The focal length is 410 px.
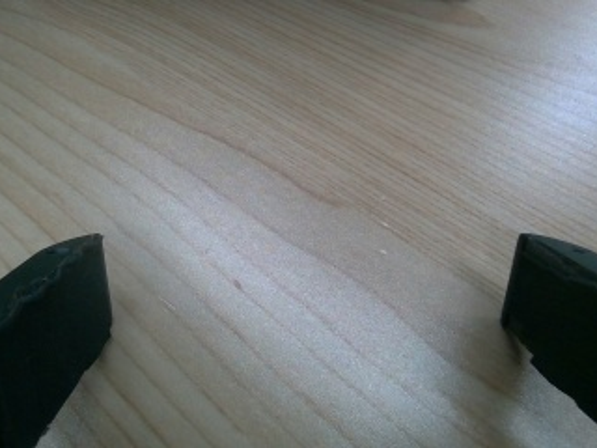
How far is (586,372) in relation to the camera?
0.230ft

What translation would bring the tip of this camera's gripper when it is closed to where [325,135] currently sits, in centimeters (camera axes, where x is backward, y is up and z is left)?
(-0.9, 3.3, -0.7)

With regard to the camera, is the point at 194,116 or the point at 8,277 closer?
the point at 8,277

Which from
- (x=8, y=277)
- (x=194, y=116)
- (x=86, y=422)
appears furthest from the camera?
(x=194, y=116)

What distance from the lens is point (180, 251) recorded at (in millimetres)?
102

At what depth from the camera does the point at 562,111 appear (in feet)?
0.428

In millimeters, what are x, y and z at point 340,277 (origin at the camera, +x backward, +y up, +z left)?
(-102, -13, -10)

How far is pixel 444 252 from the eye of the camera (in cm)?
10.6

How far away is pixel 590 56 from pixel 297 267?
0.126 m

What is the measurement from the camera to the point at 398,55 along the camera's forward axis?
13.9 cm

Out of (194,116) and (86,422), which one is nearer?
(86,422)

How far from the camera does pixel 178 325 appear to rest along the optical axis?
9.4cm

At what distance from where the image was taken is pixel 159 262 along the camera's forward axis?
101 mm

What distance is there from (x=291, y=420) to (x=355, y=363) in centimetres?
1.9

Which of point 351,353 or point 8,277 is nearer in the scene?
point 8,277

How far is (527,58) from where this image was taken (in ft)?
0.462

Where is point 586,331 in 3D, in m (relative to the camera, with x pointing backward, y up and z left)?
(-0.070, -0.018, -0.047)

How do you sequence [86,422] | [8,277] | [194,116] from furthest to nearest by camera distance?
[194,116], [86,422], [8,277]

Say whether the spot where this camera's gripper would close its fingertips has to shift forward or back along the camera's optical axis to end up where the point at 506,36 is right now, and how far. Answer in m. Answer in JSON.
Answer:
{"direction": "forward", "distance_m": 0.033}

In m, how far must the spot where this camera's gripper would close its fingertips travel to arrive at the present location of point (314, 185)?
0.017

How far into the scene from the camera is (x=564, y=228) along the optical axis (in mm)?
112

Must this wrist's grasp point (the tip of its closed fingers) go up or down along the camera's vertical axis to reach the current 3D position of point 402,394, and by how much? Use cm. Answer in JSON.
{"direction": "down", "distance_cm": 3.1}

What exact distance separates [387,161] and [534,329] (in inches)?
2.27

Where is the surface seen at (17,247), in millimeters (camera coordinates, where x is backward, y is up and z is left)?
(-101, -6, 73)

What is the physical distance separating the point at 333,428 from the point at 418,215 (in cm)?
5.7

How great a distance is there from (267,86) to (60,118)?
0.065 m

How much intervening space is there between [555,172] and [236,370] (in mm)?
103
